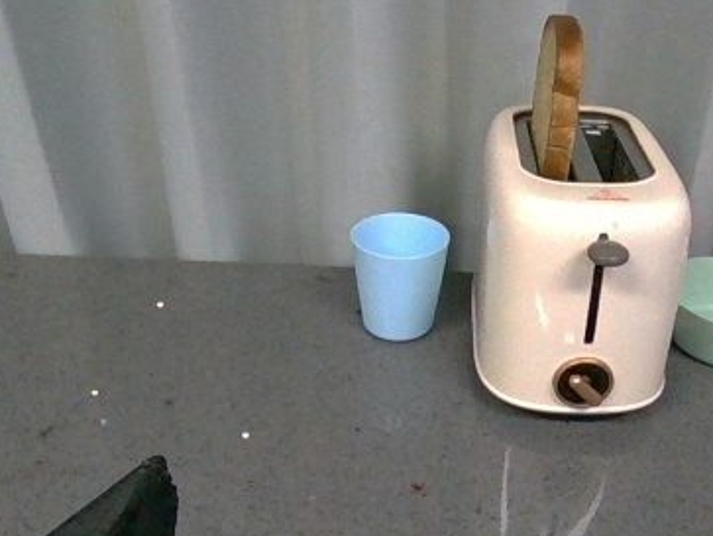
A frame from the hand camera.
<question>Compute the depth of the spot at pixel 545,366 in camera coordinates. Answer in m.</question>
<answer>0.516 meters or so.</answer>
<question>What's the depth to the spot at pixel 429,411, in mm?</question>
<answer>Close to 552 millimeters.</answer>
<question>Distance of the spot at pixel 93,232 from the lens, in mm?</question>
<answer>I'd estimate 779 millimeters.</answer>
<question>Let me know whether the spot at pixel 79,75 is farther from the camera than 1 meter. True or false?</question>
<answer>False.</answer>
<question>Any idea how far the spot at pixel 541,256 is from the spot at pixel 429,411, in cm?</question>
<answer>Around 14.4 centimeters.</answer>
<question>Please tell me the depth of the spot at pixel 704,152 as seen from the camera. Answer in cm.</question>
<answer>Its depth is about 66.3 centimeters.</answer>
